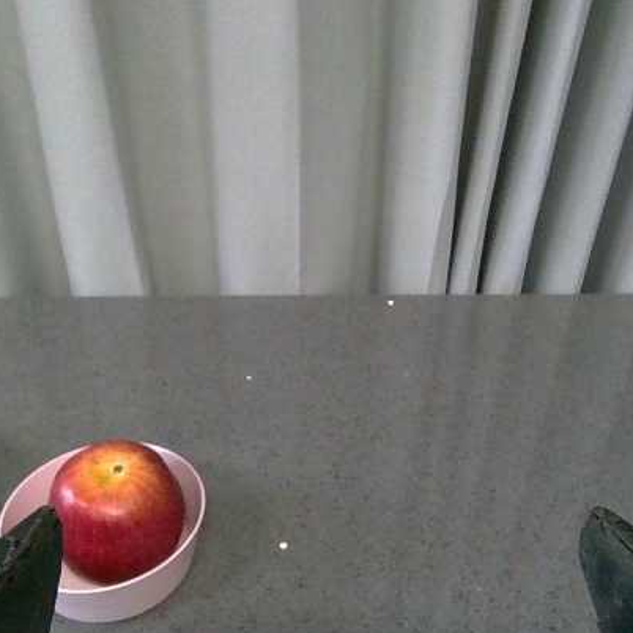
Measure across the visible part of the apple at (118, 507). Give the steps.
Physical size: about 7.9 cm
Endpoints: (101, 441), (136, 575)
Size in the image = sqrt((136 - 101)^2 + (575 - 441)^2) = 138 px
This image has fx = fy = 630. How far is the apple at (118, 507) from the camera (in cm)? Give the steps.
Depth = focal length * physical size / size in the image = 630 * 7.9 / 138 = 36.1 cm
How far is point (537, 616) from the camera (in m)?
0.356
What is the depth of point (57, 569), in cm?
9.9
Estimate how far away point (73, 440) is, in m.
0.495
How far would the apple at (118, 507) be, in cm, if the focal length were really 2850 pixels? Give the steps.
Depth = focal length * physical size / size in the image = 2850 * 7.9 / 138 = 163.2 cm
